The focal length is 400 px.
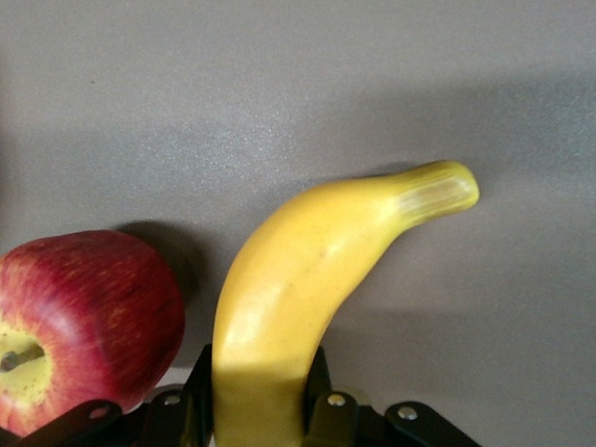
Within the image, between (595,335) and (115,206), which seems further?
(115,206)

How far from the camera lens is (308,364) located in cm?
13.0

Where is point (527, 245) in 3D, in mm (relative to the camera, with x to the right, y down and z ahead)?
(81, 8, 144)

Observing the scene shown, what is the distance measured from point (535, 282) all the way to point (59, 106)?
0.202 m

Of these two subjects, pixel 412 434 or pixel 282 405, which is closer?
pixel 412 434

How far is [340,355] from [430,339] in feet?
0.118

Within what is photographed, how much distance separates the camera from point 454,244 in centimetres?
14.9

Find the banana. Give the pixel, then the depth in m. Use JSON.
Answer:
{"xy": [306, 278], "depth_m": 0.122}

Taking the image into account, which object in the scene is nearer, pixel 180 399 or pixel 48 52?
pixel 180 399

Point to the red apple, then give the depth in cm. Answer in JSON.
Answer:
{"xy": [67, 329], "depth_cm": 11.4}

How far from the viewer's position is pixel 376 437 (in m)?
0.108

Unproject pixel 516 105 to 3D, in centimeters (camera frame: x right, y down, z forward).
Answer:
(7.3, -4.0, 13.6)

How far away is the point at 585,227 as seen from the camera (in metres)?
0.139

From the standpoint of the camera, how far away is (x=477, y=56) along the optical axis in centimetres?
13.6

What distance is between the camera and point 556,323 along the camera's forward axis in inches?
5.78

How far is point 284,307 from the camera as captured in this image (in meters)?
0.122

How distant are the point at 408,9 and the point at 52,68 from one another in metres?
0.144

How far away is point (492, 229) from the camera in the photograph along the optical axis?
5.71 inches
